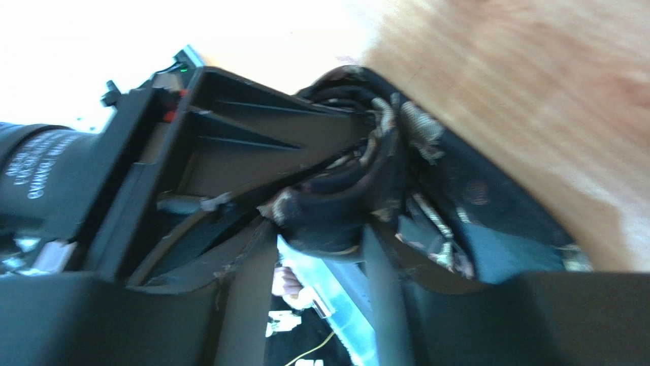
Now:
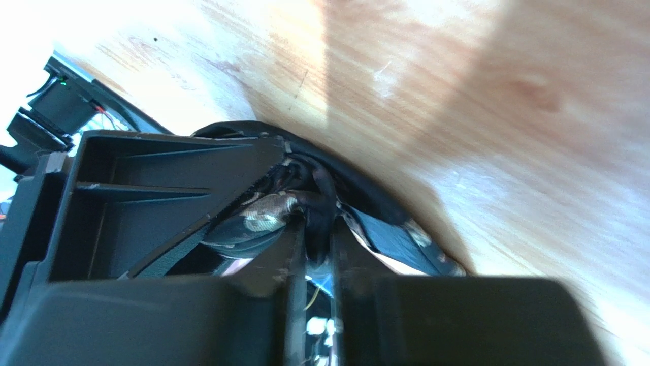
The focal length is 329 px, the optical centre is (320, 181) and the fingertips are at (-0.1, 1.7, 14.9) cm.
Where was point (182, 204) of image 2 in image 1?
[274, 152]
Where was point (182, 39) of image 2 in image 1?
[322, 36]
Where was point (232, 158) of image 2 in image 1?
[326, 123]
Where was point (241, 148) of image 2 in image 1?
[336, 117]
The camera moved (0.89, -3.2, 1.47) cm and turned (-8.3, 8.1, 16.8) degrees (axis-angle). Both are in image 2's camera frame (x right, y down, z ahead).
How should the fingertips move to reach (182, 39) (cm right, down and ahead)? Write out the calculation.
In image 1: (322, 36)
Lens distortion: small
Without the rotation = (322, 36) rotated by (8.3, -8.1, -16.8) degrees = (220, -15)
Parallax in y = -15 - 39 = -54 px
Pixels from centre = -15 - 181 = -196 px
Depth = (focal length * move down - pixels from centre * move ahead) / parallax = (329 * (-3.2) - (-196) * 1.47) / (-54) = (-1052.8 - (-288.12)) / (-54) = -764.68 / (-54) = 14.2 cm
Right of the camera = (x - centre x) * depth / focal length = (182 - 320) * 14.2 / 329 = -6.0 cm
Down from the camera = (y - centre y) * depth / focal length = (39 - 181) * 14.2 / 329 = -6.1 cm
From the fingertips = (right, down, depth) - fingertips = (-6.0, -6.1, 14.2) - (-0.1, 1.7, 14.9) = (-5.9, -7.8, -0.7) cm
Would closing now pinch that exact spot? no
